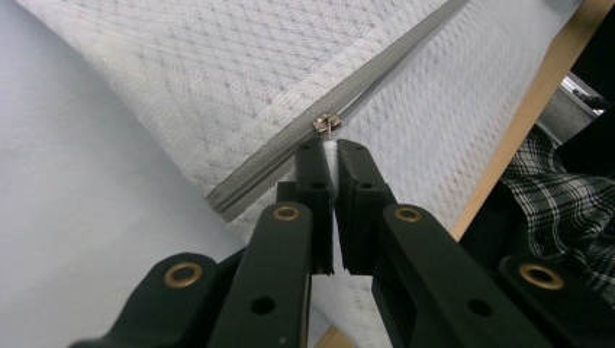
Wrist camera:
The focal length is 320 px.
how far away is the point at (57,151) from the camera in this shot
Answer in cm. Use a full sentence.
The estimated depth of the point at (57,151) from the camera is 11.7cm.
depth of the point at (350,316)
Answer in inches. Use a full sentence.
The point at (350,316) sits 4.8in from the camera.
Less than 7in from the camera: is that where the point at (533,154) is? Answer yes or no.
No
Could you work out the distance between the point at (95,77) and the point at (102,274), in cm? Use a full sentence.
Between the point at (95,77) and the point at (102,274), the distance is 8.2cm.
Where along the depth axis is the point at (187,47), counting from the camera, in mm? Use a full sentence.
The distance from the camera to the point at (187,47) is 145mm.
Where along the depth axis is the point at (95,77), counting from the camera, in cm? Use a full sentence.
From the lens, the point at (95,77) is about 13.2cm away.
